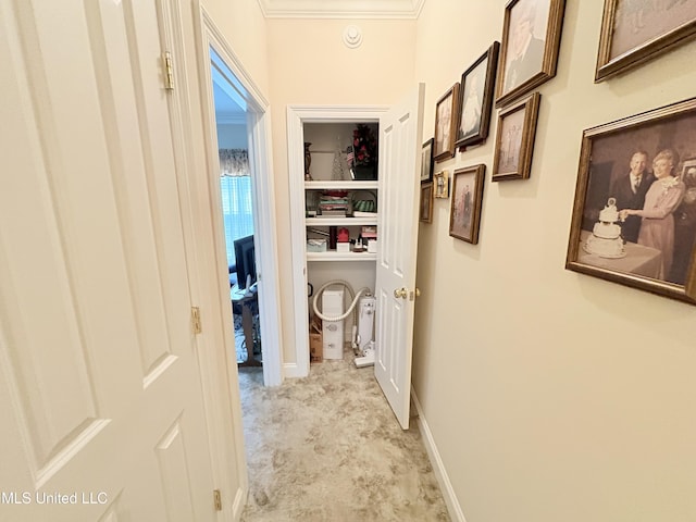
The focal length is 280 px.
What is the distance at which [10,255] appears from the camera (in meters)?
0.44

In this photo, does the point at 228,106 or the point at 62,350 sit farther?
the point at 228,106

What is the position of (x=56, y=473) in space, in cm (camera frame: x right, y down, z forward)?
(-52, 38, 50)

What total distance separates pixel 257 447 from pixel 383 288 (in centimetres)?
132

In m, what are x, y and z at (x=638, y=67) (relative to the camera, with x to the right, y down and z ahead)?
(0.54, -0.36, 0.52)

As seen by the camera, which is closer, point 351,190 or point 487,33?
point 487,33

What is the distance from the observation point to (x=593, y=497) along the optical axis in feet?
2.08

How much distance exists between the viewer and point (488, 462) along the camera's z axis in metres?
1.05

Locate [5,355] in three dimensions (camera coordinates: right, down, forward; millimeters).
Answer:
(-528, 145, 431)

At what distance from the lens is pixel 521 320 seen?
88cm

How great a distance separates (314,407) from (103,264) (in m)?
1.84

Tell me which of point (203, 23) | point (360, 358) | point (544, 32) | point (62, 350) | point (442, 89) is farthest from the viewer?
point (360, 358)

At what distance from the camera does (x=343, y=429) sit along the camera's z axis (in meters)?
1.87

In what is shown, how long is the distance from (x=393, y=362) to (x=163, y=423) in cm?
144

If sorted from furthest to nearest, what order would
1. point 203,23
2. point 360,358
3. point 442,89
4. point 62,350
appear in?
point 360,358, point 442,89, point 203,23, point 62,350

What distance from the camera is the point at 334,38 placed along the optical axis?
78.6 inches

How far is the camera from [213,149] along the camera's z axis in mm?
1114

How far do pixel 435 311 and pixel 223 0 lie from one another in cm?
183

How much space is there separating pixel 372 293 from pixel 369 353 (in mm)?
594

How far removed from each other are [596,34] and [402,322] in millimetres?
1452

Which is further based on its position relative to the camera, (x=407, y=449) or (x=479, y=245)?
(x=407, y=449)

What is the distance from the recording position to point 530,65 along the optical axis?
0.81 meters

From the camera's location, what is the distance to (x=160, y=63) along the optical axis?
810 millimetres
